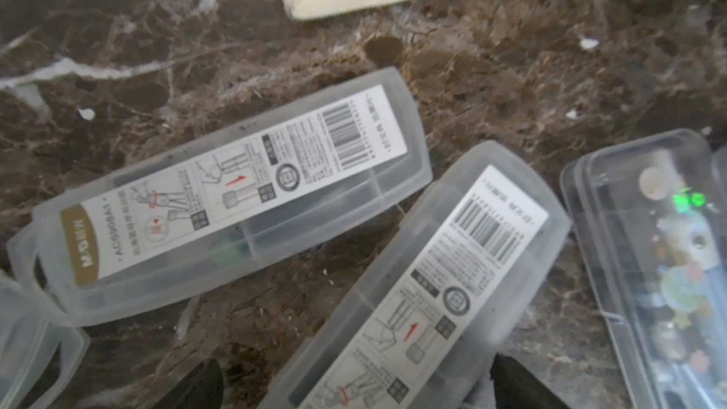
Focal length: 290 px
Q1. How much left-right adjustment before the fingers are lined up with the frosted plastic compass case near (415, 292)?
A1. right: 0.019m

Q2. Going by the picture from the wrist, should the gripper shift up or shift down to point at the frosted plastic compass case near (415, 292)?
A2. up

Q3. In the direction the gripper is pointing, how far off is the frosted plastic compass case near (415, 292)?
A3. 0.009m

